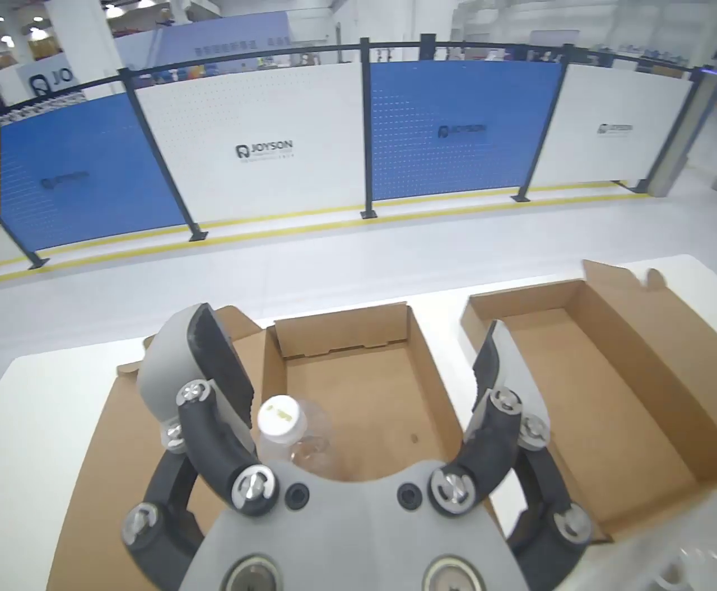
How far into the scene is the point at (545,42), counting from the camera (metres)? I'd say 2.020 m.
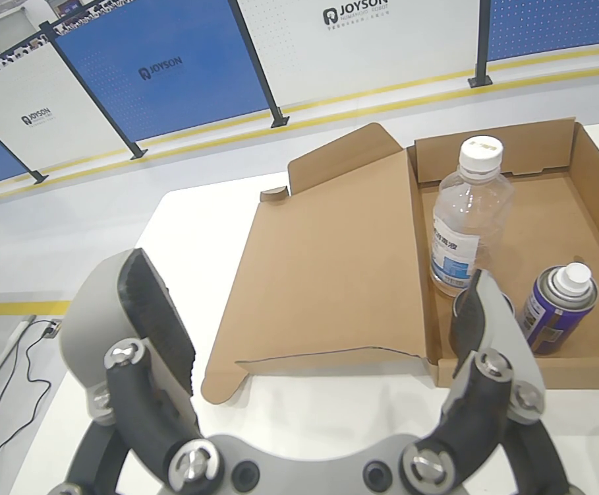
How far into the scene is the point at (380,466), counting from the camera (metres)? I'd say 0.059 m.
